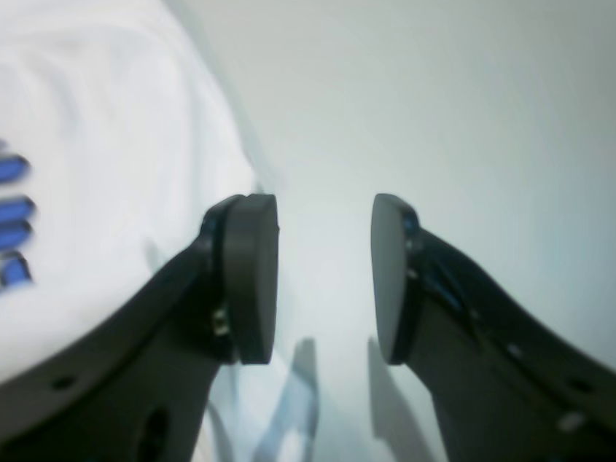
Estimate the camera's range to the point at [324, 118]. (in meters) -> 0.288 meters.
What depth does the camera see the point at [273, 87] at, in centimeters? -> 30.0 centimeters.
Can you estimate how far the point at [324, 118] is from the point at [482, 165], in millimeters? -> 115 millimeters.
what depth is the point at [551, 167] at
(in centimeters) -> 25.7 centimeters.
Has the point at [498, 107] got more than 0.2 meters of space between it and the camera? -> Yes.
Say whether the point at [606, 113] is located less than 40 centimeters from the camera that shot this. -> Yes.
